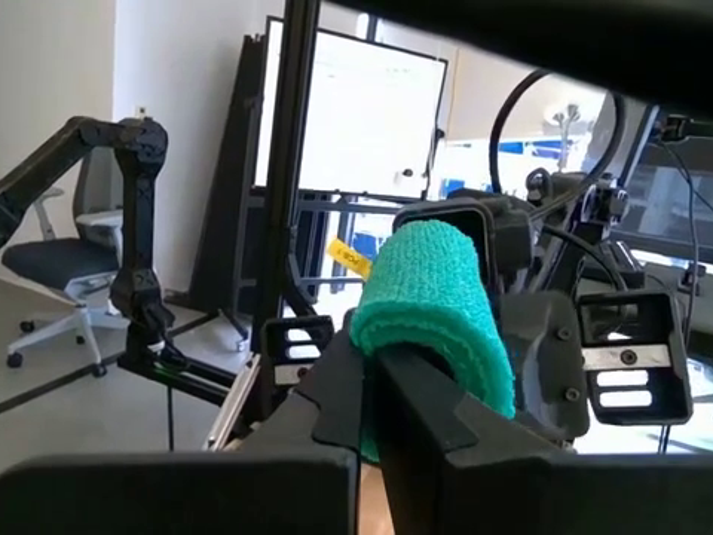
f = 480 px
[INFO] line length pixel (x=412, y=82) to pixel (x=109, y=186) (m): 1.91
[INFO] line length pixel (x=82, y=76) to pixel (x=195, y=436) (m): 1.98
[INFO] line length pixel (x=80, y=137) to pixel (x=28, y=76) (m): 2.51
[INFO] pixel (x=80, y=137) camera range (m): 0.66
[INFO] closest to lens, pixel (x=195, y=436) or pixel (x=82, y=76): pixel (x=195, y=436)
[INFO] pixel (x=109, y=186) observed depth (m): 2.29
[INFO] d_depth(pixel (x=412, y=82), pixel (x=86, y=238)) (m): 0.68
